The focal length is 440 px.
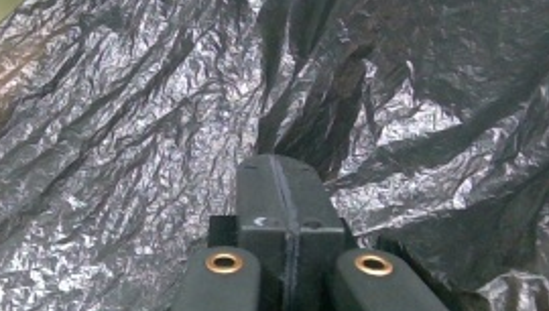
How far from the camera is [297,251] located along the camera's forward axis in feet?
0.272

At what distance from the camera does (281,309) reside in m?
0.086

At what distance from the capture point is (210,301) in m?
0.065

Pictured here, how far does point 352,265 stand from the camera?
0.076 m

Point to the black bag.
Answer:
[102,167]

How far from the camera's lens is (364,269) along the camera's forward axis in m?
0.075

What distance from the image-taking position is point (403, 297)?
6.9 centimetres

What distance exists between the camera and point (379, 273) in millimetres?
74

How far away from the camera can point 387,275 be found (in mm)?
74
